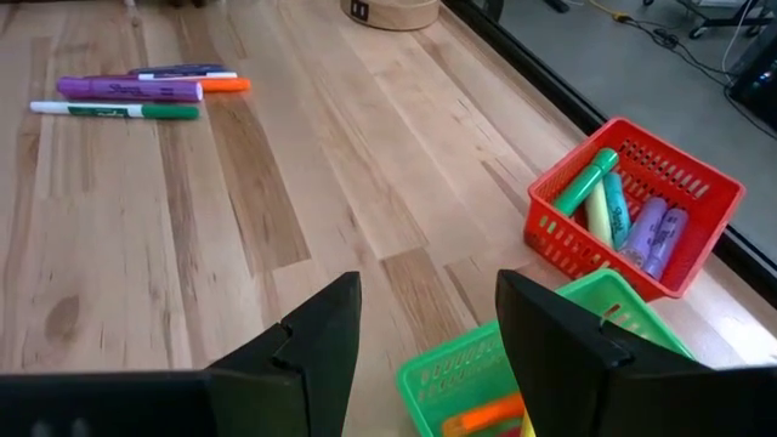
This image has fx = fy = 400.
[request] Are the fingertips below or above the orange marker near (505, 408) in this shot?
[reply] Above.
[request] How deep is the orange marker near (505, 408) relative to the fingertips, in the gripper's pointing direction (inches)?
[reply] 2.8 in.
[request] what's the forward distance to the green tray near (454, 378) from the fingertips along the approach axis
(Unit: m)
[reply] 0.081 m.
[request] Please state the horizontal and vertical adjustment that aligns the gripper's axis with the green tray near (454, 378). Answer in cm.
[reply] Right by 2.4 cm / down by 10.7 cm.
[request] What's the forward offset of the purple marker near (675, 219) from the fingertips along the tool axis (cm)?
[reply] 20.6 cm.
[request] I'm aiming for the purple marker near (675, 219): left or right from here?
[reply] Right.
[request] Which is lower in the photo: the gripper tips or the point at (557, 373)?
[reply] The point at (557, 373).
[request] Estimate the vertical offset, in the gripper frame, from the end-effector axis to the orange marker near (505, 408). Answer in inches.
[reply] Down by 4.7 in.
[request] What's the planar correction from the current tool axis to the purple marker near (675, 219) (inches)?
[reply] Right by 8.7 in / down by 2.3 in.
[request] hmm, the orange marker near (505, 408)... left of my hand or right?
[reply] Right.
